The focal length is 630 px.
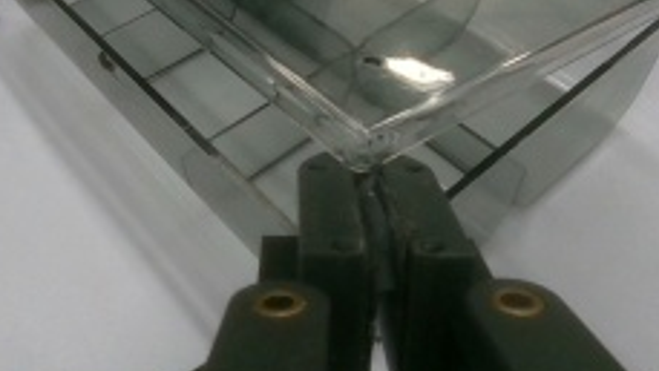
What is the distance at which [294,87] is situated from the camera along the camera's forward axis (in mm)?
98

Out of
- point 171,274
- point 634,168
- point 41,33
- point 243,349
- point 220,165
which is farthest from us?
point 41,33

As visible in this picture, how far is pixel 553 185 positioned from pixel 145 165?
0.12 metres

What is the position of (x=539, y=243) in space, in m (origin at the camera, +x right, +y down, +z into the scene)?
(0.058, 0.016, 0.176)

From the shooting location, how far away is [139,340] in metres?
0.16

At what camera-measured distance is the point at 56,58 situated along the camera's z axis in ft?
0.74

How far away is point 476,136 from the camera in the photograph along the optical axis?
0.634 ft

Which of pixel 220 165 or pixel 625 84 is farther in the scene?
pixel 625 84

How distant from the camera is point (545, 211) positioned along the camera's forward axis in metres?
0.18

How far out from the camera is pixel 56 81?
0.22m

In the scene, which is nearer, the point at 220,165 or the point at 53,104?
the point at 220,165

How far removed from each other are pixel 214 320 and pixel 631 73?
0.422ft

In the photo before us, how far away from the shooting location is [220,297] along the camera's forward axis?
0.17 metres

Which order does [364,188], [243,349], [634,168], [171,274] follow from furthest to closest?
[634,168]
[171,274]
[364,188]
[243,349]

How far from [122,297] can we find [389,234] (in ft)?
0.35

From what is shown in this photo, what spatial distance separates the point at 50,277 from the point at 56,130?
5.6 centimetres

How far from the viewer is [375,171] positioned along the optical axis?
9.6 centimetres

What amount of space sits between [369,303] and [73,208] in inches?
5.24

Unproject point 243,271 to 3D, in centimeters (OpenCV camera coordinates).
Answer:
(-2.4, 2.3, 17.1)

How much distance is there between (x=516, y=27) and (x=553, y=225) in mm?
65

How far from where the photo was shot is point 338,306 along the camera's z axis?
0.252 ft

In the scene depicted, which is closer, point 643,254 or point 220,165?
point 220,165

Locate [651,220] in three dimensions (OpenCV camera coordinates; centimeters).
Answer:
(9.1, 1.0, 18.1)
